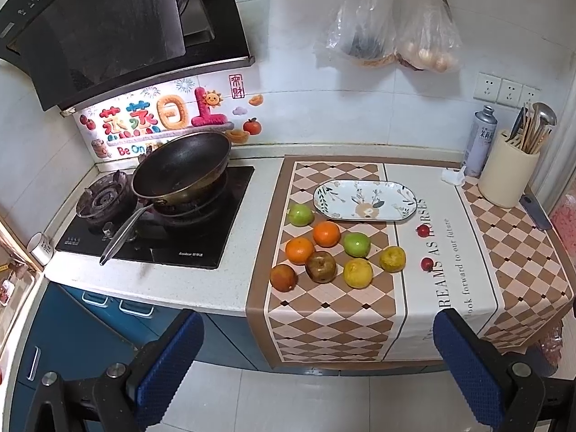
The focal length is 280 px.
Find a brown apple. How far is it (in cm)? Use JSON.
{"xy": [320, 267], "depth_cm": 56.0}
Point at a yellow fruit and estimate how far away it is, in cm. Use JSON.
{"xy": [357, 272], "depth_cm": 55.6}
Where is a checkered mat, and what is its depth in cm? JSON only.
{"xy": [329, 319], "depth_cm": 54.7}
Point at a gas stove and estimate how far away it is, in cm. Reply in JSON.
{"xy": [151, 220], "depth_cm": 73.8}
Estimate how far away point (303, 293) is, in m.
0.575
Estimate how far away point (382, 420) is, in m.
0.979
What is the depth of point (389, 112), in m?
0.797
